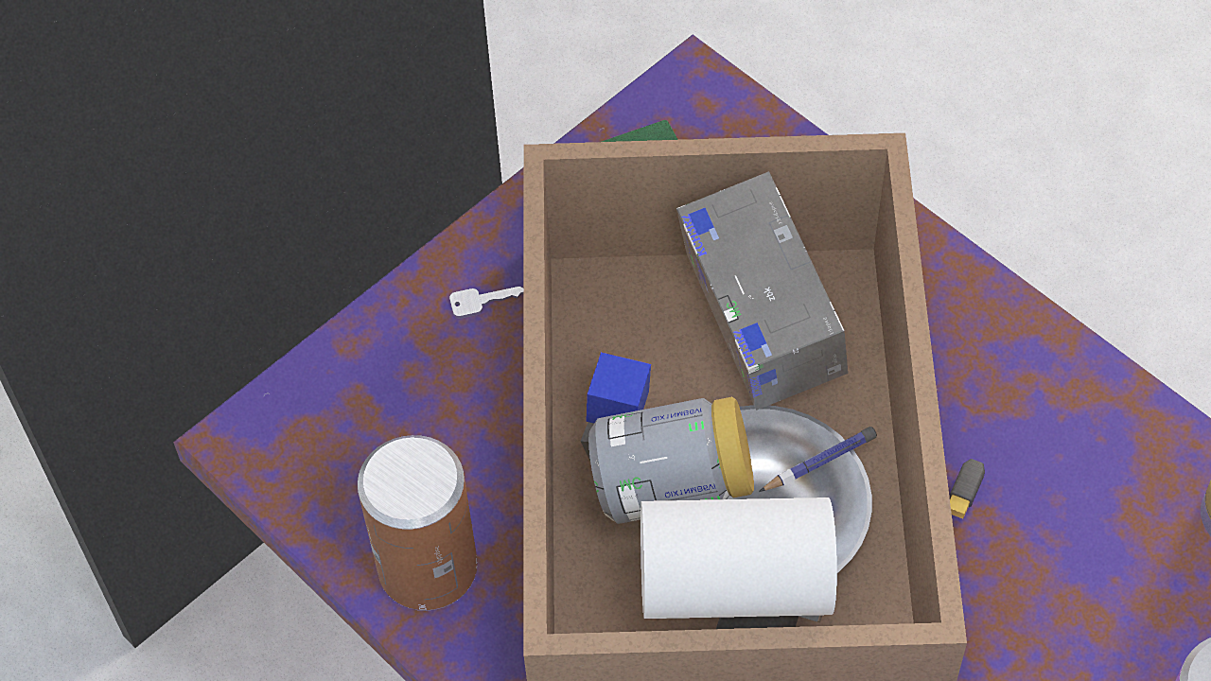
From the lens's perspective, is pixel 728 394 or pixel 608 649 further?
pixel 728 394

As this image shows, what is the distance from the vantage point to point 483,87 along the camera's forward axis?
6.757 ft

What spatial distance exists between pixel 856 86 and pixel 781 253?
1210 millimetres

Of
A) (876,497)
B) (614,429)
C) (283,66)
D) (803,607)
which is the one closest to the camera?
(803,607)

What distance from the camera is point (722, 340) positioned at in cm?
154.6

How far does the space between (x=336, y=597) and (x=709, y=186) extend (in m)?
0.378

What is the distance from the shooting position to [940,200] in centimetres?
251.2

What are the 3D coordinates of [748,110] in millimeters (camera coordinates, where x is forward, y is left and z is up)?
(1662, -108, 174)

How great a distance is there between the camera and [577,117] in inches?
101.97

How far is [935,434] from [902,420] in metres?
0.087

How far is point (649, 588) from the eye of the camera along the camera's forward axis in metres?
1.270

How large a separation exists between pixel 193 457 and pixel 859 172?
0.497 meters

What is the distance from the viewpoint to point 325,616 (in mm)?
2245

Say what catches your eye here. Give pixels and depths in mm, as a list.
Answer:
- mug (738, 558): 1268 mm
- pencil (821, 459): 1441 mm

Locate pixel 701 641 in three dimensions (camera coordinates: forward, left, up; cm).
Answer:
(129.3, -5.6, -17.7)

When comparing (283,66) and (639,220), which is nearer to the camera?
(639,220)

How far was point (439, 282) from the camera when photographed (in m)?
1.583

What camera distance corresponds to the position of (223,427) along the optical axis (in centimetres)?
152.1
